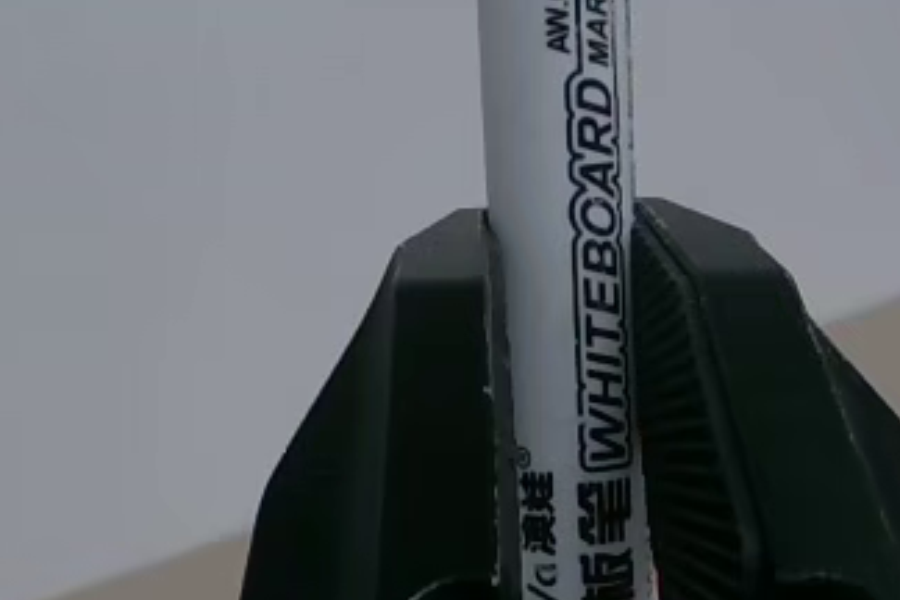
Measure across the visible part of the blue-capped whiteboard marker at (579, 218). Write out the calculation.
Physical size ≈ 1.2 cm
Edge pixels: (491, 223), (635, 215)
Apparent size = √((635 − 491)² + (223 − 215)²) = 144 px
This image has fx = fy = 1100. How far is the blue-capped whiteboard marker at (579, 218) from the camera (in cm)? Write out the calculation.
Depth = focal length × physical size ÷ apparent size = 1100 × 1.2 ÷ 144 = 9.2 cm
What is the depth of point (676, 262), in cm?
8.0
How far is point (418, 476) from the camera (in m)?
0.06
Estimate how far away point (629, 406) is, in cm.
9.0
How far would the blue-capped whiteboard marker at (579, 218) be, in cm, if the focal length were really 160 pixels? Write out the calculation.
Depth = focal length × physical size ÷ apparent size = 160 × 1.2 ÷ 144 = 1.3 cm
